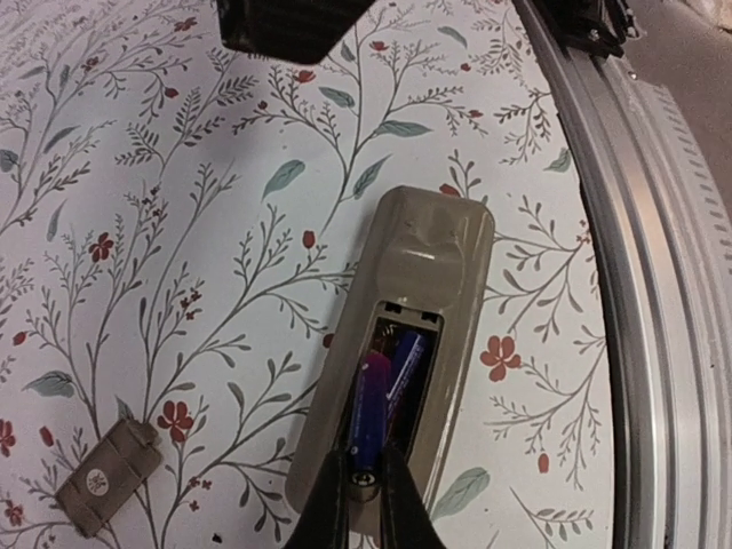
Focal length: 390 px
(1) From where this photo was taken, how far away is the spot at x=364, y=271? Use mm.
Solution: 142
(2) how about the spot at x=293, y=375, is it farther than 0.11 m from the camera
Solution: yep
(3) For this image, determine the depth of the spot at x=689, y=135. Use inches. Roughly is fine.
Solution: 9
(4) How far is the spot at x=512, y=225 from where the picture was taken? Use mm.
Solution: 176
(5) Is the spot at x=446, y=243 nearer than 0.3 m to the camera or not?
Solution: yep
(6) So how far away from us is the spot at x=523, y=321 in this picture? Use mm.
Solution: 157
